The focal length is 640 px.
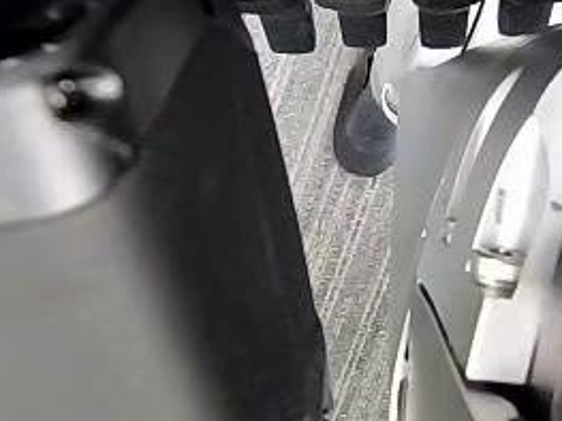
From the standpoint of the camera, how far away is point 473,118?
0.123m

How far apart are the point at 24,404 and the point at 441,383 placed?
63 millimetres

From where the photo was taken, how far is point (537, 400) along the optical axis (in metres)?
0.082

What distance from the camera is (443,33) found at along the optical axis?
13.5 cm

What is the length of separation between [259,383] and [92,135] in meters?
0.029

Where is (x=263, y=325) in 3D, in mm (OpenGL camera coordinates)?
(-1, -11, -64)

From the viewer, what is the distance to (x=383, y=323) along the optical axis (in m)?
0.701

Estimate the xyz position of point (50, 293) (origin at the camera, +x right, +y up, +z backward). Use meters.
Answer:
(-0.015, -0.005, -0.048)

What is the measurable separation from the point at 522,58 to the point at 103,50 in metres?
0.087

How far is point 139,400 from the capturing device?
0.053 m

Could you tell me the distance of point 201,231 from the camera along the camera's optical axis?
5.4 cm

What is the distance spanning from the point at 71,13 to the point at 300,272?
3.8cm

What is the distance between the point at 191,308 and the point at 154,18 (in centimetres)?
2.3

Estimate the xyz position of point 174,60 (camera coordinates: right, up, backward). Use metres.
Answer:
(-0.008, 0.012, -0.053)

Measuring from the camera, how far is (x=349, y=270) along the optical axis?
0.689 metres

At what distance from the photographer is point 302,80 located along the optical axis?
2.108 ft

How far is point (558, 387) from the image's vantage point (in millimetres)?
78

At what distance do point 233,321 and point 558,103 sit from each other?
67mm
